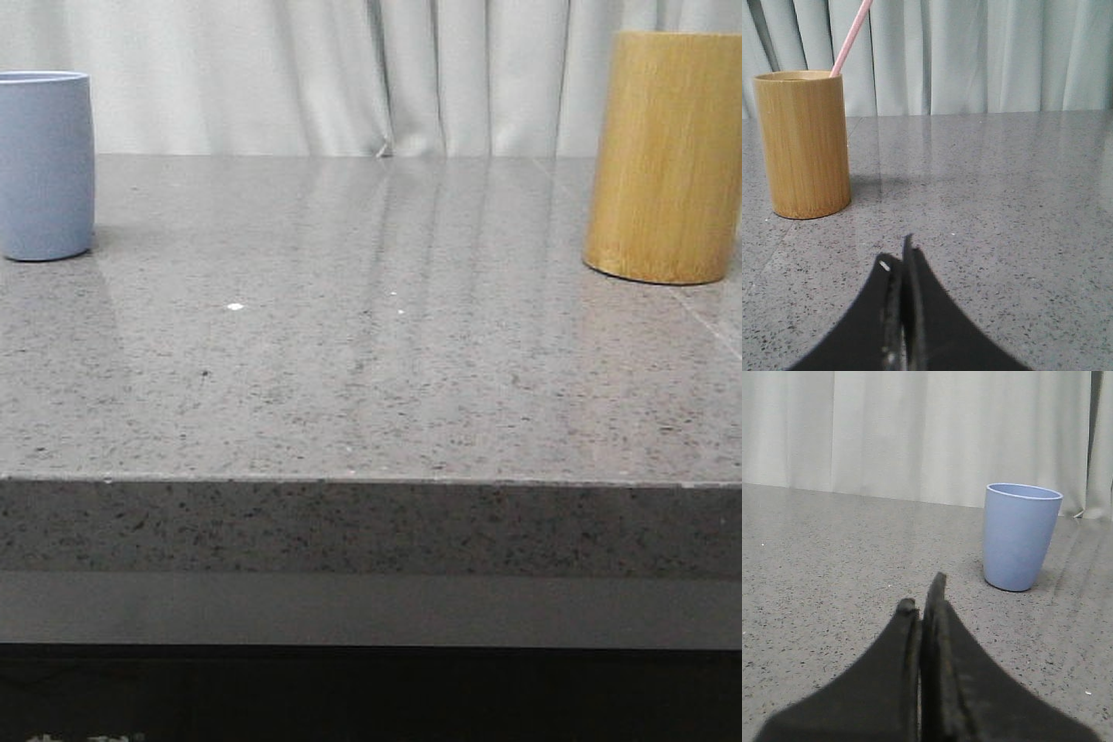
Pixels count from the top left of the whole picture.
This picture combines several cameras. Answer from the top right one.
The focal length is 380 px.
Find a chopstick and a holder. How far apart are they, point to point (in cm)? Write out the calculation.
Chopstick: at (850, 36), depth ~ 33.9 cm
Holder: at (804, 144), depth ~ 33.9 cm
Offset across the image ~ 10.5 cm
Depth offset = 33.9 - 33.9 = 0.0 cm
Straight-line distance = sqrt(offset across the image**2 + depth offset**2) = sqrt(10.5**2 + 0.0**2) = 10.5 cm
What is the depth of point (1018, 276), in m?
0.270
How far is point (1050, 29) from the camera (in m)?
0.687
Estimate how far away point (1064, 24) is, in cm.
67.9
